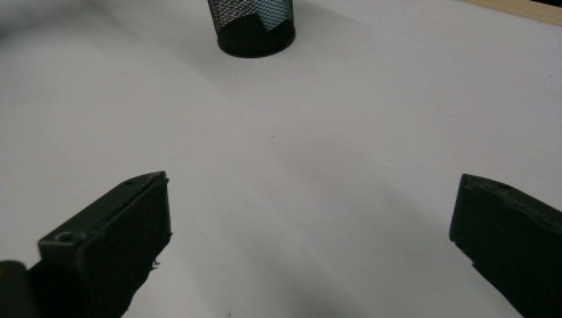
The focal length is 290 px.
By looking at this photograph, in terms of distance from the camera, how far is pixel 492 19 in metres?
0.29

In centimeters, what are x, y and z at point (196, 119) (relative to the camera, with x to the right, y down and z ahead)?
(-6.8, -3.2, 23.4)

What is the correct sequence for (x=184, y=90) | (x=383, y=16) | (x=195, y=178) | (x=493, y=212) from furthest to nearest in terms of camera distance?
(x=383, y=16) → (x=184, y=90) → (x=195, y=178) → (x=493, y=212)

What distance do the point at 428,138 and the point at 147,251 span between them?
188mm

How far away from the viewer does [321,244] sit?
0.16m

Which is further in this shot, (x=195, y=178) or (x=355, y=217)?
(x=195, y=178)

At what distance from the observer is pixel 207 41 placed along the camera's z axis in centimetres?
31.1

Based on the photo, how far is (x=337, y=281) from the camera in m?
0.15

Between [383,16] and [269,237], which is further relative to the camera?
[383,16]

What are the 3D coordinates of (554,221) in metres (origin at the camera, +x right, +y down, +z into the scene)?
(0.056, 0.013, 0.058)

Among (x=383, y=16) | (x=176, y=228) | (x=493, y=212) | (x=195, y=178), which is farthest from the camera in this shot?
(x=383, y=16)

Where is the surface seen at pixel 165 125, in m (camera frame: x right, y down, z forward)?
(-0.094, -0.027, 0.235)

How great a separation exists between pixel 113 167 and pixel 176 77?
10.8 cm

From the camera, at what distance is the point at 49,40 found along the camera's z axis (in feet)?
1.14

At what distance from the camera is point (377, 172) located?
0.609 ft

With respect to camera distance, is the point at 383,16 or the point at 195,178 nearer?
the point at 195,178

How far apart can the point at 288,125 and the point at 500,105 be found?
0.517 feet

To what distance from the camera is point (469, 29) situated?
279 millimetres

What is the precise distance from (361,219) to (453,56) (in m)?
0.19

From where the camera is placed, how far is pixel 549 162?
0.581ft

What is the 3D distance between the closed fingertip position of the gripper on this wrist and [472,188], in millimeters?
56

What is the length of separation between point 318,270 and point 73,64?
1.087ft

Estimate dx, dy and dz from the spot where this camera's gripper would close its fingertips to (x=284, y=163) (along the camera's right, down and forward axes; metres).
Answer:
(-0.006, -0.003, 0.086)

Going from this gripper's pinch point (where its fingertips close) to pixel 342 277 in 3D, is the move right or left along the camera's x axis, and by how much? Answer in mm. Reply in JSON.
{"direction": "right", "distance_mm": 23}

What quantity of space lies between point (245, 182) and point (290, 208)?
36 millimetres

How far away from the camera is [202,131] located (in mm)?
225

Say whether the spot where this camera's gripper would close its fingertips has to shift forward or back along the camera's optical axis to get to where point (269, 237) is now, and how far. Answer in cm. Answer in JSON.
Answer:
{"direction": "forward", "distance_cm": 5.3}
